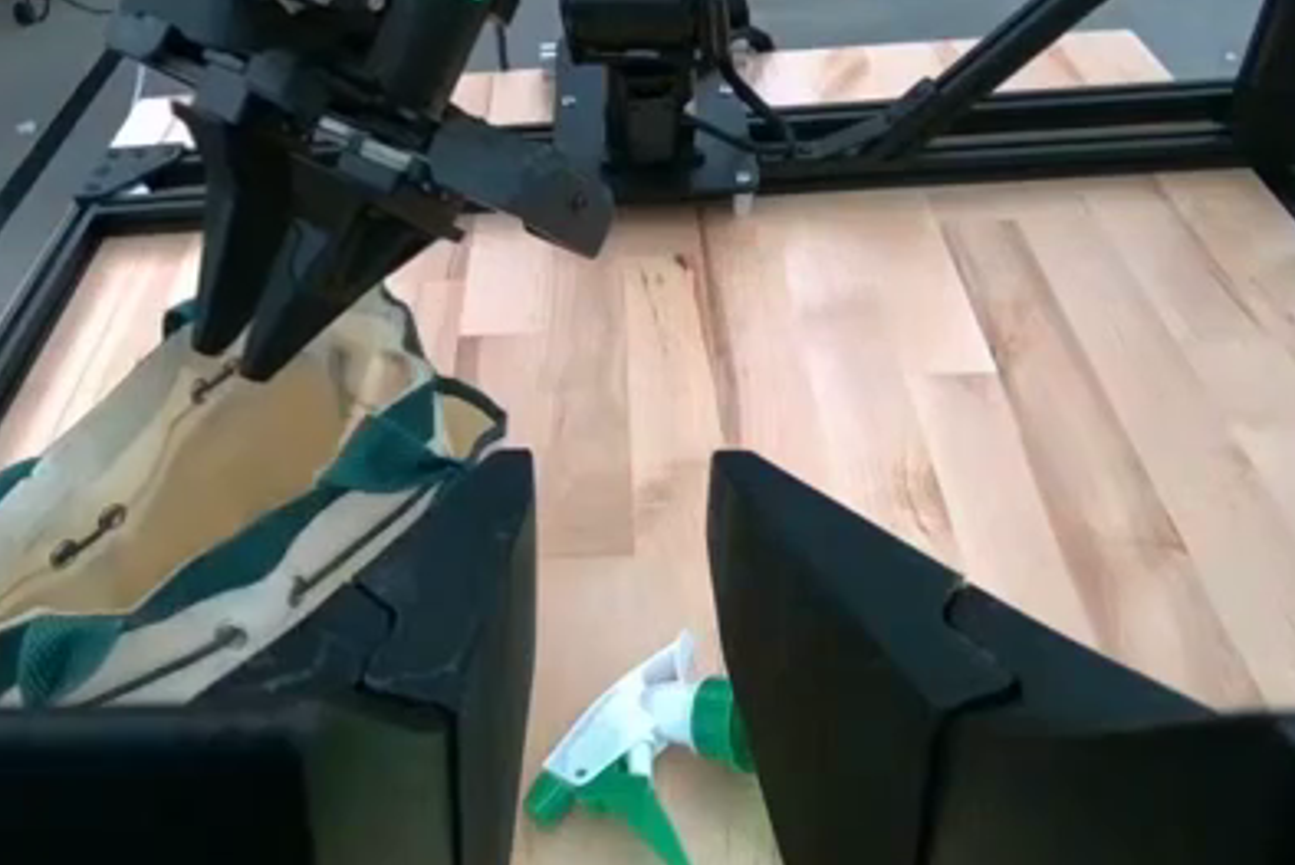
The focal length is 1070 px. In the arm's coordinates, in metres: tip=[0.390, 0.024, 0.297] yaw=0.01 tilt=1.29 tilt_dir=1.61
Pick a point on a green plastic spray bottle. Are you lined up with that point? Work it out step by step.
Green plastic spray bottle: pixel (659, 708)
Where the gripper would land, going straight down: below the picture
Gap right in the picture: about 0.008 m
Gap up in the picture: about 0.156 m
Picture right, in the arm's axes = (cos(yaw), sin(yaw)) = (cos(0.01), sin(0.01)) = (1.000, 0.010)
Picture up, in the arm's axes = (-sin(yaw), cos(yaw)) = (-0.010, 1.000)
Move = gap right * picture right + gap up * picture up = 0.008 * (1.000, 0.010) + 0.156 * (-0.010, 1.000) = (0.006, 0.156) m
Target = tip + move = (0.390, 0.024) + (0.006, 0.156) = (0.396, 0.180) m
Length of the move = sqrt(0.006^2 + 0.156^2) = 0.156 m
Lined up (within 0.02 m)? 0.156 >= 0.02, so no
